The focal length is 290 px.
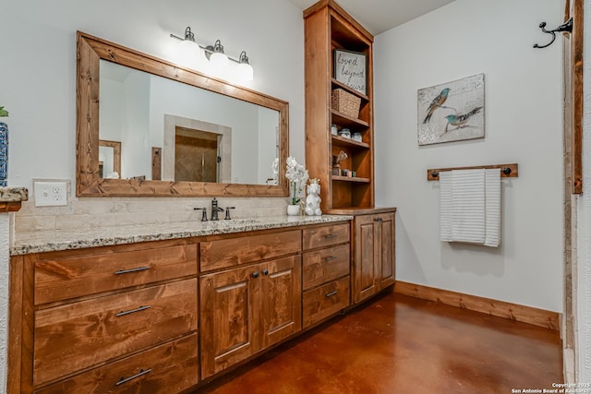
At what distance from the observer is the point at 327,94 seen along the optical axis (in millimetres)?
2699

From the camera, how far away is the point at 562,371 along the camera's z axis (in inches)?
65.8

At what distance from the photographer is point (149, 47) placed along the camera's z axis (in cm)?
180

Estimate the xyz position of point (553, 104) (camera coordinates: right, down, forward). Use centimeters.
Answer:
(199, -71, 225)

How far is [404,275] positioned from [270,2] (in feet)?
9.55

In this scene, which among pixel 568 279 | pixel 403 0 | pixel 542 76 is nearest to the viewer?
pixel 568 279

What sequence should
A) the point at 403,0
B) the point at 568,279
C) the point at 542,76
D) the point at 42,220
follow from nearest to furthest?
the point at 42,220 < the point at 568,279 < the point at 542,76 < the point at 403,0

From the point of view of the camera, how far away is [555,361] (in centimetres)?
180

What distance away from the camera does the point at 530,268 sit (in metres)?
2.37

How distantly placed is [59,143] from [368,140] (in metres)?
2.68

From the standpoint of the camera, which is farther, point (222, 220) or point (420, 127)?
point (420, 127)

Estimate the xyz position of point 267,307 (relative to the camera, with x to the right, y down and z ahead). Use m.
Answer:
(-0.17, 0.67, 1.76)

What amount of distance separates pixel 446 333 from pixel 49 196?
2641mm

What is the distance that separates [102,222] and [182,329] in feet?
2.43

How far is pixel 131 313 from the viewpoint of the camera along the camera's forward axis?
123 centimetres

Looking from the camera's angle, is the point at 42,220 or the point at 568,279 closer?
the point at 42,220

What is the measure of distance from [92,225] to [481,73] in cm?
317

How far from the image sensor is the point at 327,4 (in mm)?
2664

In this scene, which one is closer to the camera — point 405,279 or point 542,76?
point 542,76

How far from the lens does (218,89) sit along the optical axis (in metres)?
2.13

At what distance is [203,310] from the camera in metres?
1.45

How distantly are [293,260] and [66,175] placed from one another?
4.41 ft

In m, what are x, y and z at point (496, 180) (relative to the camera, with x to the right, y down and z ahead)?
(1.68, -0.14, 2.44)
